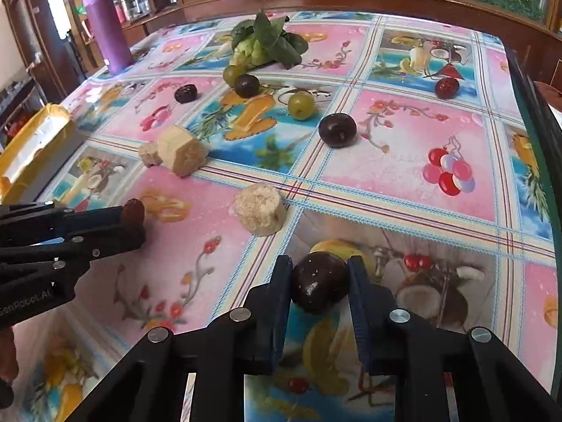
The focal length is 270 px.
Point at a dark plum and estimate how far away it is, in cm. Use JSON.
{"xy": [319, 283], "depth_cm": 10.7}
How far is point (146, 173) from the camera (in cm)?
20.1
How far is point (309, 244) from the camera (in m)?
0.15
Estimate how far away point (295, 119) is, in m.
0.23
